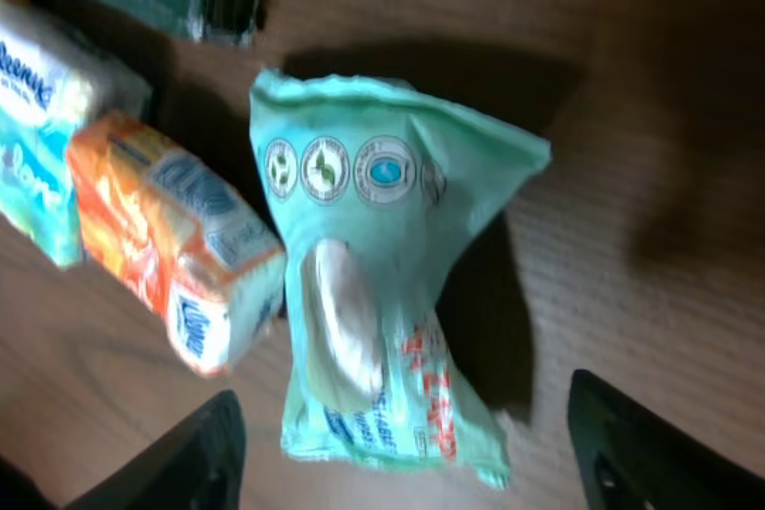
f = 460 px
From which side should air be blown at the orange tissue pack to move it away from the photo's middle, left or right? Right
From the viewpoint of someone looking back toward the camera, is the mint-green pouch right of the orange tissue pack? No
